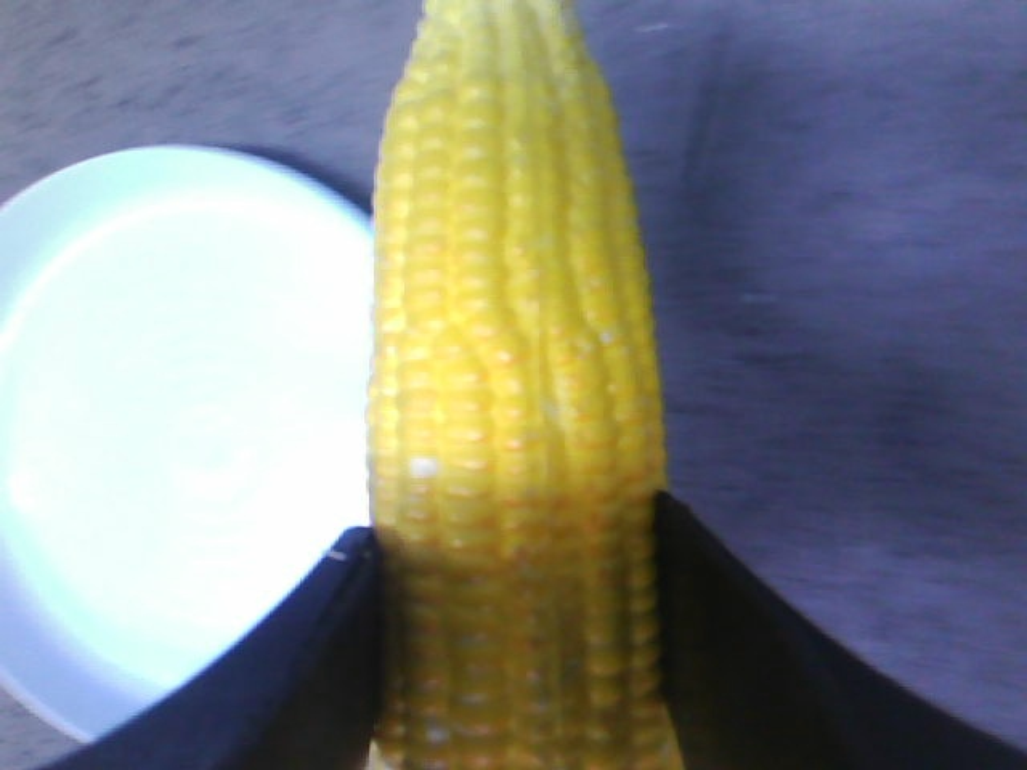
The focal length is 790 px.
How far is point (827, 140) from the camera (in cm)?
22.3
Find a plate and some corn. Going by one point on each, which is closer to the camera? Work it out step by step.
Plate: at (186, 284), depth ≈ 24.7 cm
Corn: at (515, 417), depth ≈ 10.1 cm
Compare the depths: 10.1 < 24.7
Closer: corn
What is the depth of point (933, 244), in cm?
21.8
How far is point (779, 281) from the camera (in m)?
0.225
